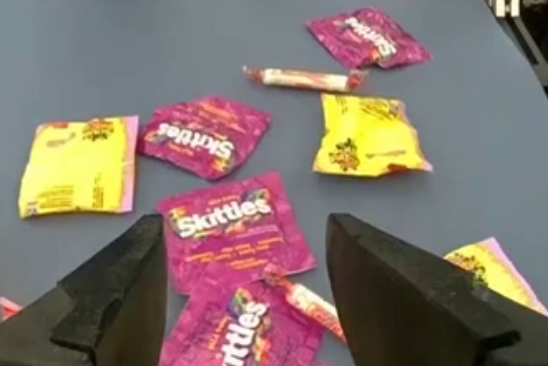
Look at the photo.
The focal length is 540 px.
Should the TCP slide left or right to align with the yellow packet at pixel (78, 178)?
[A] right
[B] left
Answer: [B]
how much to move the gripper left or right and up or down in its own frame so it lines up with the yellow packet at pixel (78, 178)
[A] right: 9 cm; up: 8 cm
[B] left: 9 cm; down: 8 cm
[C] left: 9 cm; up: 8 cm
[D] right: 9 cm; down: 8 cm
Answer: [B]
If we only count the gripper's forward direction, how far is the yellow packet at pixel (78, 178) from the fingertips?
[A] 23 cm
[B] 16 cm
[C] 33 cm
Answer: [A]
